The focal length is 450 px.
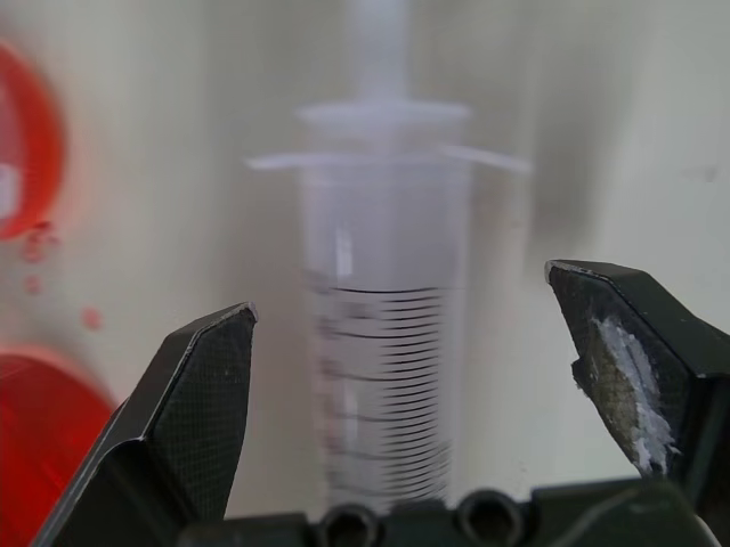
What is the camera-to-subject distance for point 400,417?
99 millimetres

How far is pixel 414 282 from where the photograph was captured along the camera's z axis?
0.101 meters

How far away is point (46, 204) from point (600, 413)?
0.162m

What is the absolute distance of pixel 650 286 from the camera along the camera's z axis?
73mm

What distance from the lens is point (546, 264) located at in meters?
0.109

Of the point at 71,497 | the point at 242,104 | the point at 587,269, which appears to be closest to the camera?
the point at 71,497

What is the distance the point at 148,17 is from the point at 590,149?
0.392ft

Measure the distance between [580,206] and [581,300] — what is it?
33 millimetres

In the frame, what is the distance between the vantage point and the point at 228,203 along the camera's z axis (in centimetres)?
12.4

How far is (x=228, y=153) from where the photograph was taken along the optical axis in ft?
0.400

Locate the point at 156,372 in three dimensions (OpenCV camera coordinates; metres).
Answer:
(-0.032, 0.016, 0.070)

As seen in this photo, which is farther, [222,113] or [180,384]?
[222,113]

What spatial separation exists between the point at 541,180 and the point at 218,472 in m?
0.093

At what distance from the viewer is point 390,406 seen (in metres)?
0.098

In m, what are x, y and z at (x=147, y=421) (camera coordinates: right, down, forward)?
(-0.029, 0.021, 0.061)

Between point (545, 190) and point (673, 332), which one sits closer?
point (673, 332)

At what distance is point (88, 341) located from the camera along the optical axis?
151 mm

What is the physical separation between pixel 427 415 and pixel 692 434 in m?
0.053

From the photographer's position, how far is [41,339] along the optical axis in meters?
0.155

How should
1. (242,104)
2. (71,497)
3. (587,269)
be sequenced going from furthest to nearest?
(242,104) > (587,269) > (71,497)

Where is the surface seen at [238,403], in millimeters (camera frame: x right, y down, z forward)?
(-24, 26, 89)

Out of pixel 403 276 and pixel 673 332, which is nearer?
pixel 673 332

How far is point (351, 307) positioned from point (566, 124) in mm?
65
